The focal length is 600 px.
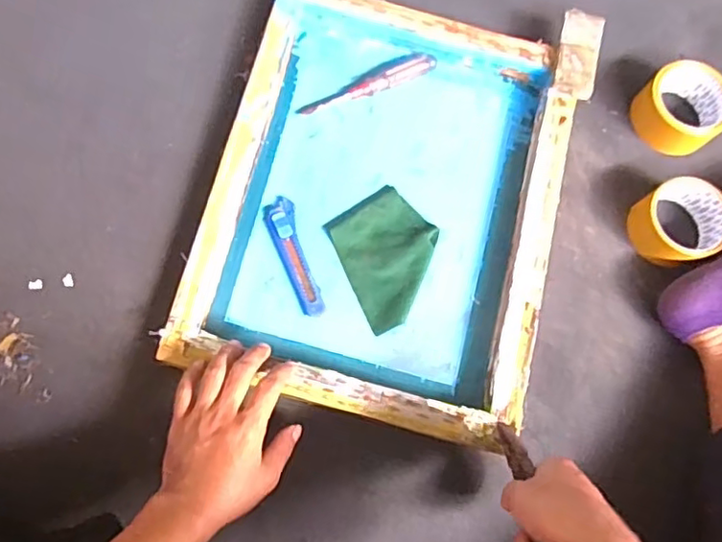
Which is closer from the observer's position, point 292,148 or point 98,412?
point 98,412

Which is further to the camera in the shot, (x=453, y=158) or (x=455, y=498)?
(x=453, y=158)

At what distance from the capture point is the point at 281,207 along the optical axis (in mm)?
643

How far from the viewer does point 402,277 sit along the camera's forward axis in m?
0.64

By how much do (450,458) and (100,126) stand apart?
0.51 metres

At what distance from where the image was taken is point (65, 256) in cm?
60.7

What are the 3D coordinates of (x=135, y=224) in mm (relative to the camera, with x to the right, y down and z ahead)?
(-239, -49, 624)

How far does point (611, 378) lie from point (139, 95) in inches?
23.09

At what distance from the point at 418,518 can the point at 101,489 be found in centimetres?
30.4

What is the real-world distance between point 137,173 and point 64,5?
229mm

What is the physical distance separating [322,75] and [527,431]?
17.71 inches

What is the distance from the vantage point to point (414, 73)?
700mm

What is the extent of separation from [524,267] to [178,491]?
0.40 meters

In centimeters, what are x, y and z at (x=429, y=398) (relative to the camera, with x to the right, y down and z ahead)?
(6.6, 12.6, 59.5)

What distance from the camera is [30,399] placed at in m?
0.56

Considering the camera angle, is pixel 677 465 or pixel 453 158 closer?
pixel 677 465

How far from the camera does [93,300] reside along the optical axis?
1.972 feet

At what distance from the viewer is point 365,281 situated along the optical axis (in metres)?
0.64

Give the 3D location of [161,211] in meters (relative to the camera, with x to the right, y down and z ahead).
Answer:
(-0.213, -0.063, 0.629)

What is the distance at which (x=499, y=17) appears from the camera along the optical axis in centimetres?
75.9

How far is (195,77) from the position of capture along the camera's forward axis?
0.67m
